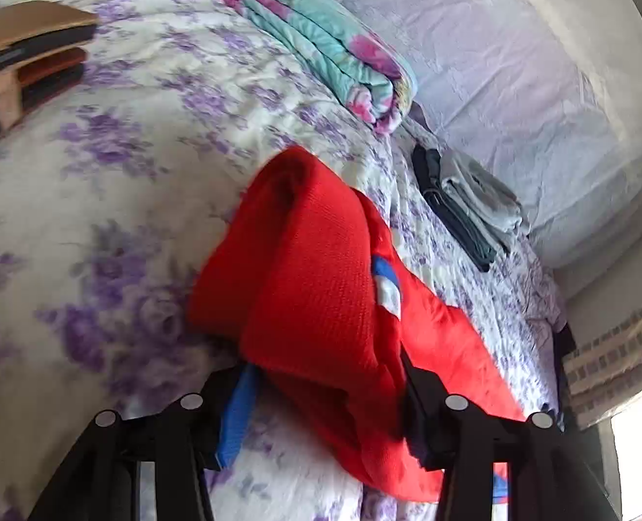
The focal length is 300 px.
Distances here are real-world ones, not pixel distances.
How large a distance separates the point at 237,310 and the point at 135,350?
0.128 feet

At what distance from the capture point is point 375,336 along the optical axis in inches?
3.59

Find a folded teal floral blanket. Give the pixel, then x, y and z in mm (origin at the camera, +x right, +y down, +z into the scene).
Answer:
[325,49], at (7, -337, 394)

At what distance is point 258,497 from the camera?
8.0 cm

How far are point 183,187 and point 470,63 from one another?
87.5 centimetres

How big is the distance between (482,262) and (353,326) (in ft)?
1.996

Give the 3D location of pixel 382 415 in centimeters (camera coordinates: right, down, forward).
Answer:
(1.9, 4.9, 8.5)

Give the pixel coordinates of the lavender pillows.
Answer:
(521,73)

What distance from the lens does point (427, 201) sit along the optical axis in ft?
1.710

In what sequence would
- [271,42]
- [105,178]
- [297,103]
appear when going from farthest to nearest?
[271,42] → [297,103] → [105,178]

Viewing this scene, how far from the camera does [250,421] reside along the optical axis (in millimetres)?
96

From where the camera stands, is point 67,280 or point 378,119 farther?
point 378,119

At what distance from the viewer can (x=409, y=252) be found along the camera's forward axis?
1.093 feet

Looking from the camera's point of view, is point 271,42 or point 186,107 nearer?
point 186,107

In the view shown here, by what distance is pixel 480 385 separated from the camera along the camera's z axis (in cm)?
25.1

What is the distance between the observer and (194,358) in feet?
0.323

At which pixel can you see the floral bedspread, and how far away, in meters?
(81,194), 0.090 meters

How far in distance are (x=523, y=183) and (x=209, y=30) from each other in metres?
0.910

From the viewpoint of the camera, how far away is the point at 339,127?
34.4 centimetres

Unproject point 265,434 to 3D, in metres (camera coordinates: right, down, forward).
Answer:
(-0.021, 0.065, 0.097)
